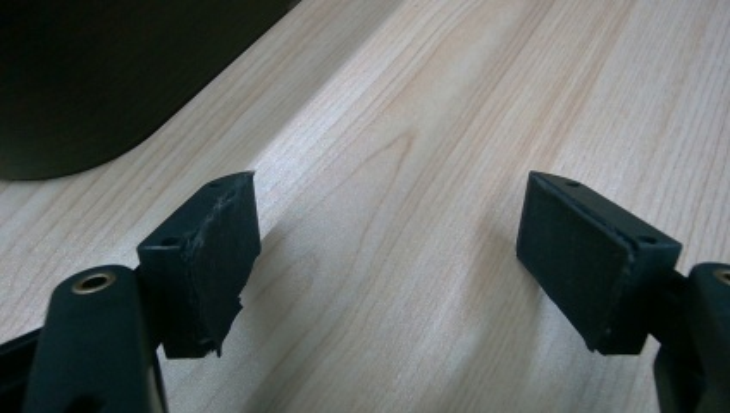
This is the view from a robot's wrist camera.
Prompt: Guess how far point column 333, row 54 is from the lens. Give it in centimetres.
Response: 13.4 cm

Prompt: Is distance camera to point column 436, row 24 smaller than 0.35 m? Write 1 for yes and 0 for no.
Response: 1

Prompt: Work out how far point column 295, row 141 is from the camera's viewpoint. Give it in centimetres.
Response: 11.8 cm

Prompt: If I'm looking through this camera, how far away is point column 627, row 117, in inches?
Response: 4.9 in

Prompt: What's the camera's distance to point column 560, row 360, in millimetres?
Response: 92 mm

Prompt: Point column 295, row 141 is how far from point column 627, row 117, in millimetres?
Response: 111 mm

